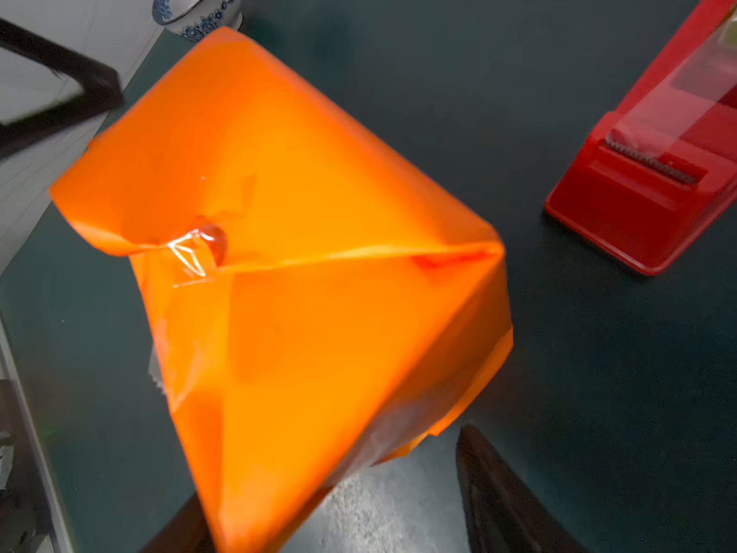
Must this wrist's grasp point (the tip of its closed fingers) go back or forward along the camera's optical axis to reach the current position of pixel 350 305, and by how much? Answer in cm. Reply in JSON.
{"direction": "back", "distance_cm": 3.6}

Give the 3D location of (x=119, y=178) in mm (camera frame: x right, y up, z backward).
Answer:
(-69, 26, -83)

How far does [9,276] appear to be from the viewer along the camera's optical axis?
435 mm

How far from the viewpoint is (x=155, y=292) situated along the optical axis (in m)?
0.07

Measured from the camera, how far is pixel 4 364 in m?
0.37

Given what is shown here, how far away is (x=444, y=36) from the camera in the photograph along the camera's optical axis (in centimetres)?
24.9

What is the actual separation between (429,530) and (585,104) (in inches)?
9.65

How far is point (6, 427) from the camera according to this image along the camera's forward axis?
31.2 centimetres

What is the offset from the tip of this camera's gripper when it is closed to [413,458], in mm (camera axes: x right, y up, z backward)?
(29, -47, -80)

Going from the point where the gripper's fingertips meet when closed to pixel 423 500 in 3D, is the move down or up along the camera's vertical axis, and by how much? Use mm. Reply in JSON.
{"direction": "down", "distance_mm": 63}

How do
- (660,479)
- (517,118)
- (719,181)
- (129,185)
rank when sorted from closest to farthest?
(129,185) → (719,181) → (660,479) → (517,118)

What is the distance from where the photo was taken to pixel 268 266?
6.6 centimetres

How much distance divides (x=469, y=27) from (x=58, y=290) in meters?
0.52

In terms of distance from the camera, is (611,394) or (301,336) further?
(611,394)

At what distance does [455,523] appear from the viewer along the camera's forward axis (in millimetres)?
161

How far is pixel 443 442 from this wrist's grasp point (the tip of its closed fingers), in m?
0.10

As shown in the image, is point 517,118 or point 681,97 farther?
point 517,118

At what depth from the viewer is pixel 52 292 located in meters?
0.37

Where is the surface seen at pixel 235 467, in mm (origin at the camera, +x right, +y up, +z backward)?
(-26, -35, -62)

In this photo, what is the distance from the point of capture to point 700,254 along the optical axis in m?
0.15

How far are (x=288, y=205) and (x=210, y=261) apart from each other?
2.2 centimetres

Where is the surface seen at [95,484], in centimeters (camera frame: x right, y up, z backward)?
(-23.1, -16.4, -26.0)

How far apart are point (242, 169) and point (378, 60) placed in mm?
249

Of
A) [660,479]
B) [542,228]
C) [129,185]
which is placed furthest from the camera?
[542,228]

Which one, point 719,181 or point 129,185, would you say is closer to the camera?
point 129,185

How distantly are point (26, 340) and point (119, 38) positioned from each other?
42.7 centimetres

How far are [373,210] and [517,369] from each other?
0.14 m
